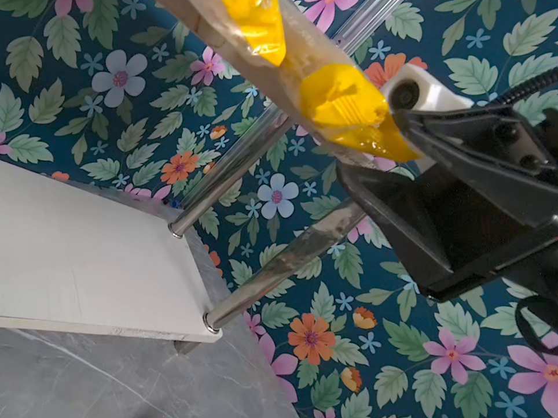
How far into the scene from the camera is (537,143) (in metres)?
0.231

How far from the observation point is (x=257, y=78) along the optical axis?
0.647ft

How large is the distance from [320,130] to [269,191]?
659 millimetres

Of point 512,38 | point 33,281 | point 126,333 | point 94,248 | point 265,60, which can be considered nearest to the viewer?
point 265,60

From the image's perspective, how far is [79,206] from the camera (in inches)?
18.17

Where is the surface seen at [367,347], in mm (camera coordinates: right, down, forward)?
(150, 239, 768)

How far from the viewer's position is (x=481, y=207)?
9.62 inches

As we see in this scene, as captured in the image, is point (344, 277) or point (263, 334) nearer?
point (344, 277)

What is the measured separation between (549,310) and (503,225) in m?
0.076

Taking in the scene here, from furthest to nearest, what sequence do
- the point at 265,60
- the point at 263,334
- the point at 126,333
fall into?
1. the point at 263,334
2. the point at 126,333
3. the point at 265,60

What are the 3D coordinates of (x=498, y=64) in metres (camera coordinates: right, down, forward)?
(0.317, -0.205, 0.706)

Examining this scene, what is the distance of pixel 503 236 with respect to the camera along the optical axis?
0.235m

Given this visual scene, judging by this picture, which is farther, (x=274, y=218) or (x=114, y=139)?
(x=274, y=218)

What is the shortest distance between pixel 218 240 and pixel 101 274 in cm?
50.3

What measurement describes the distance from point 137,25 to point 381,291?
22.98 inches

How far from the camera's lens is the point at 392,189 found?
0.862 ft

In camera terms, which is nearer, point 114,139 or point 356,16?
point 114,139

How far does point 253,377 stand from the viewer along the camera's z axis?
677 millimetres

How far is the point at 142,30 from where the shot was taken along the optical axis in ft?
1.663

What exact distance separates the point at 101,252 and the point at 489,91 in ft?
2.061

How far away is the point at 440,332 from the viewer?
2.369ft

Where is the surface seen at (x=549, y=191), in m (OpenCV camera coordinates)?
(0.116, -0.007, 0.212)

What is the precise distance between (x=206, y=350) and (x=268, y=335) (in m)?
0.253
